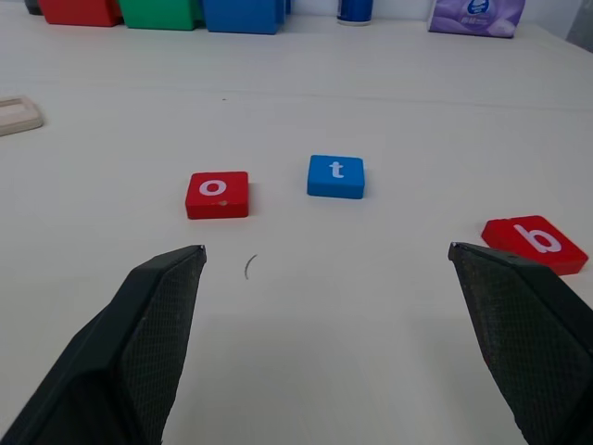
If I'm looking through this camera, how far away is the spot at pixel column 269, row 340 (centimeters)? about 12.2 centimeters
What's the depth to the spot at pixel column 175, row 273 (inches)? about 3.1 inches
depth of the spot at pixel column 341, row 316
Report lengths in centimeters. about 13.6 centimeters
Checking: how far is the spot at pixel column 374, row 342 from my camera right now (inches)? about 5.0 inches
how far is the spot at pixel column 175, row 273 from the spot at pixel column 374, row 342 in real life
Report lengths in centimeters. about 7.9 centimeters
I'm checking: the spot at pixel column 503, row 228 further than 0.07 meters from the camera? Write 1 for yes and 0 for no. 1
